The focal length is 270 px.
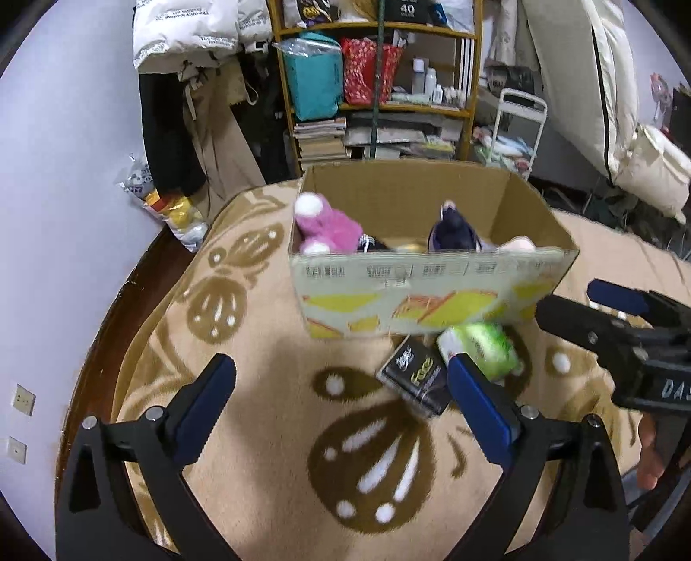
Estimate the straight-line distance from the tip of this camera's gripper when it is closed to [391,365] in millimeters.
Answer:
90

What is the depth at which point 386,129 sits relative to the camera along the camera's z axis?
2.954ft

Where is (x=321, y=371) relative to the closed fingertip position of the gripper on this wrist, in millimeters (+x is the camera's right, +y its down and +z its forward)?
(-18, 48, 103)

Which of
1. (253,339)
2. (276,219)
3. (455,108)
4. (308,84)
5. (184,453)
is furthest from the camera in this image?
(455,108)

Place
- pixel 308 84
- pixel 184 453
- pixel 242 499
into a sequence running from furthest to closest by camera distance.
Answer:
pixel 308 84
pixel 242 499
pixel 184 453

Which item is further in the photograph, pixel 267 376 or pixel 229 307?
pixel 229 307

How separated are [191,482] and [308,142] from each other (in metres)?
1.018

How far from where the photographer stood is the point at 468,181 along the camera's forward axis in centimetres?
26.6

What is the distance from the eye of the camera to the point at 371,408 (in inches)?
8.26

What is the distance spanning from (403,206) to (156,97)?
32.84 inches

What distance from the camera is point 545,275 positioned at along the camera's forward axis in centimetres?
18.0

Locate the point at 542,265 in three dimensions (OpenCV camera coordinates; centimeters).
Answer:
(16.0, -1.2, 16.9)

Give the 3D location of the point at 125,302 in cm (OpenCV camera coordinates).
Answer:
(-87.0, 8.5, 80.7)

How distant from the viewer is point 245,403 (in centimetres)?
22.0

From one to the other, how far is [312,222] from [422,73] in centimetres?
97.1

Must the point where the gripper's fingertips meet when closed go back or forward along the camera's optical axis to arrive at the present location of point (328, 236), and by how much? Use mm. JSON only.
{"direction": "forward", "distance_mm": 63}

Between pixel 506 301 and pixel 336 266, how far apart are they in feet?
0.520

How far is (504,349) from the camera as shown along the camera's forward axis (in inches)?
7.95

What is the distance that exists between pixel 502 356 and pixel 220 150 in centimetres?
100.7

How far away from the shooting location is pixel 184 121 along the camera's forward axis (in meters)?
0.637

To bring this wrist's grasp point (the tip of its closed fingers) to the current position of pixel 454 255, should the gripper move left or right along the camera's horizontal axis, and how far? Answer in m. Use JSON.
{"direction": "right", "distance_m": 0.072}

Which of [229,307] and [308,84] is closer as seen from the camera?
[229,307]

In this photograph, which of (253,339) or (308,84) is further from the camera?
(308,84)

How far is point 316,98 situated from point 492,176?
0.740 metres

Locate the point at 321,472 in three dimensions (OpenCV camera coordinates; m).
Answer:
(-0.017, 0.158, 0.178)

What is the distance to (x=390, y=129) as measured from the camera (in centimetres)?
90.0

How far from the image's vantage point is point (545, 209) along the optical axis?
20.4 centimetres
